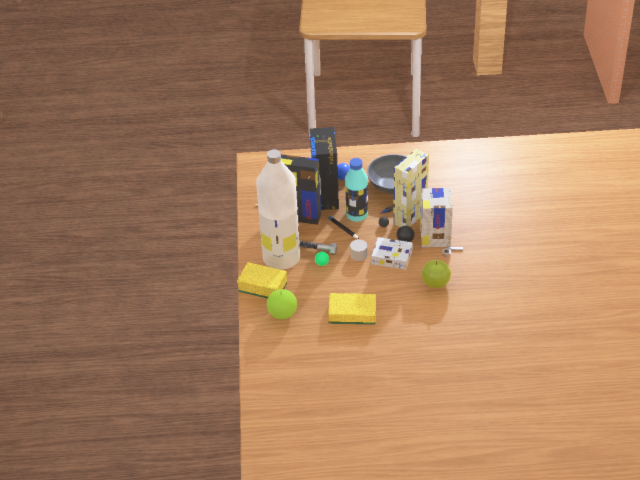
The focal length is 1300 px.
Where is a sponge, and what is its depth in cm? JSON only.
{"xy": [352, 308], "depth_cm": 286.9}
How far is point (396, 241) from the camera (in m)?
3.027
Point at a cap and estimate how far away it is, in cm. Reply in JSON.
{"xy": [358, 250], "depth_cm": 300.3}
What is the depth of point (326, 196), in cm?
312.4
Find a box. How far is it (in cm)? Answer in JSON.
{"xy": [392, 253], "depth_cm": 299.8}
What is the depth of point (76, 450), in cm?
377.3
